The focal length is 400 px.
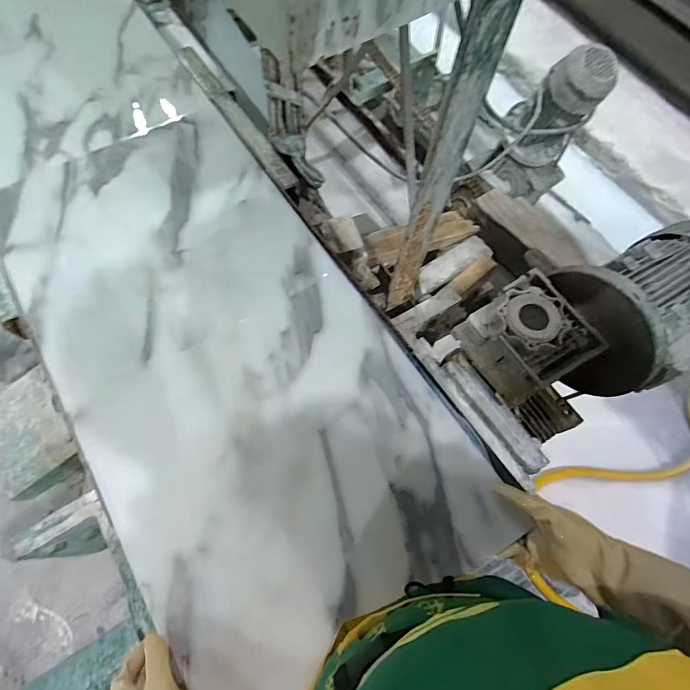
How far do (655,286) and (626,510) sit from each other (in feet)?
3.105

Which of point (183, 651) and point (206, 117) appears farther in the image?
point (206, 117)

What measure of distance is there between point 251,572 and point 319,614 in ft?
0.309

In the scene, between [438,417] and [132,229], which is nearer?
[438,417]

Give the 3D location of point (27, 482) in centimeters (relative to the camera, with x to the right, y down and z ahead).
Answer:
(-70.5, 30.6, 78.9)

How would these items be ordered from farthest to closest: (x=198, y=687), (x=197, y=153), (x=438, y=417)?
(x=197, y=153), (x=438, y=417), (x=198, y=687)

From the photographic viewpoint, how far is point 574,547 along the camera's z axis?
1.443 feet

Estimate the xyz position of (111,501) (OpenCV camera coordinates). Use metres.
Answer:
(-0.298, 0.200, 0.460)

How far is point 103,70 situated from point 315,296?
2.241 feet

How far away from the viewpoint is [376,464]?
515mm

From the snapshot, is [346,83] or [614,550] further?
[346,83]

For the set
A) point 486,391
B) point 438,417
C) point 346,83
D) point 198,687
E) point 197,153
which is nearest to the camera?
point 198,687

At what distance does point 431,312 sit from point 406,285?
65mm

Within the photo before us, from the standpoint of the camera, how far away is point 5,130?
73.1 cm

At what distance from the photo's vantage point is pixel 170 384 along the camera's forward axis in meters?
0.543

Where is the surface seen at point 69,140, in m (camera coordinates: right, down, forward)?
(-0.512, -0.372, 0.733)

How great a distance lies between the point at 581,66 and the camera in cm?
107.3

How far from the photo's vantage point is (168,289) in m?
0.617

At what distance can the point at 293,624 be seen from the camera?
1.397 ft

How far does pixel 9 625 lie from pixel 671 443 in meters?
2.090

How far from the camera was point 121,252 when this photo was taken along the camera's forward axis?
0.644 m

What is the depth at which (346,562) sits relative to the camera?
18.08 inches

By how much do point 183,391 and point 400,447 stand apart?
313 mm
